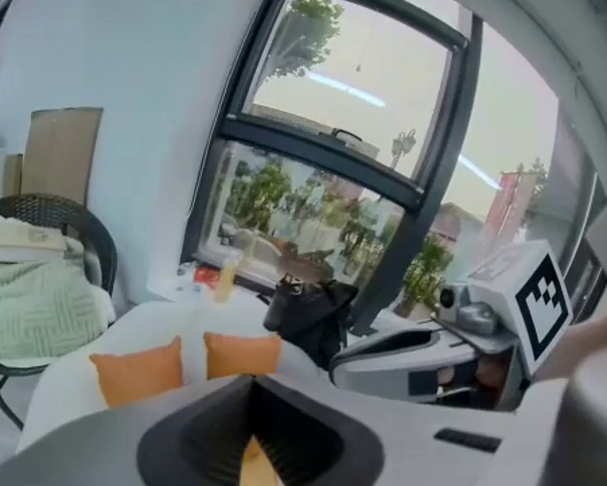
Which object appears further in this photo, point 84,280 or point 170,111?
point 170,111

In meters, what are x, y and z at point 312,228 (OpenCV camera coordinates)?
(0.044, -0.069, 0.960)

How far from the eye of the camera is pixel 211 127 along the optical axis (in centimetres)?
71.5

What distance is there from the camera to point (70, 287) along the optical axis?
26.9 centimetres

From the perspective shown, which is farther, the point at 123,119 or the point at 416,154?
the point at 416,154

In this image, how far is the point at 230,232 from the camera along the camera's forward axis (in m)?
0.955

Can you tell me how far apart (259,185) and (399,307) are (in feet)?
3.065

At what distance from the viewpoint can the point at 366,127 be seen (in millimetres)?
820

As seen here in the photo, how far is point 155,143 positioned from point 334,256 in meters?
0.854

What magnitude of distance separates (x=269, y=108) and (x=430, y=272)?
1048 mm

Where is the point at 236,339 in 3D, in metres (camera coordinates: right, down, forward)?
(-0.149, 0.223, 0.413)

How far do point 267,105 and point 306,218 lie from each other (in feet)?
1.686

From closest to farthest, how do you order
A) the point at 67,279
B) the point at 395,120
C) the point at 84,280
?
the point at 67,279 < the point at 84,280 < the point at 395,120

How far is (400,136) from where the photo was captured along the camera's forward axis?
2.718ft

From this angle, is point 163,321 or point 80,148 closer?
point 163,321

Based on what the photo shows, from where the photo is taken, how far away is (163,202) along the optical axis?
578mm

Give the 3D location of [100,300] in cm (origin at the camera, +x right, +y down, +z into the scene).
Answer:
(-52.2, 13.5, 34.6)

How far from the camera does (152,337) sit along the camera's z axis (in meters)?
0.362

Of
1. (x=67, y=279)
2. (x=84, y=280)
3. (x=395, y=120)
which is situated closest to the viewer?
(x=67, y=279)

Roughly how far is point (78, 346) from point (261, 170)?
2.982 feet

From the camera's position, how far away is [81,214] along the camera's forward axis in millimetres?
437

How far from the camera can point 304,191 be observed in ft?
3.017

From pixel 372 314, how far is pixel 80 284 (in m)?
1.103
